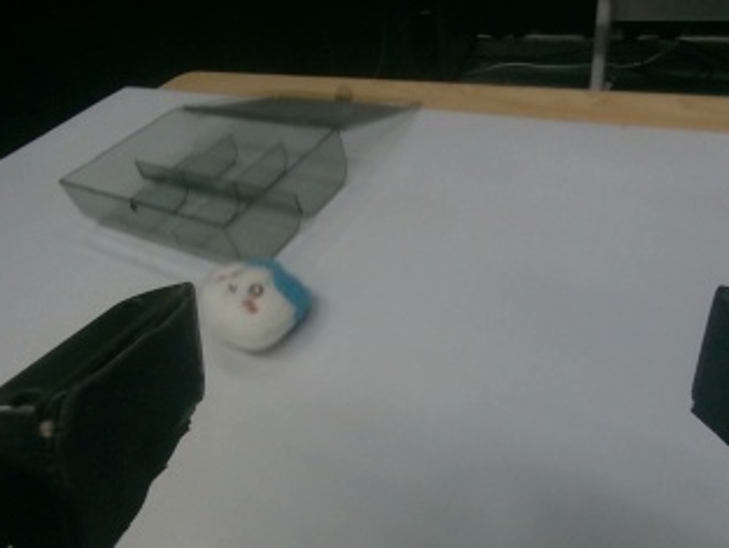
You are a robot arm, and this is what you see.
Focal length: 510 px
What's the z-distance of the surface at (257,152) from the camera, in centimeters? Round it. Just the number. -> 44
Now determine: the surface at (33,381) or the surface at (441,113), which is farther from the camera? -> surface at (441,113)
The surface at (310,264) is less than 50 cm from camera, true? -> Yep
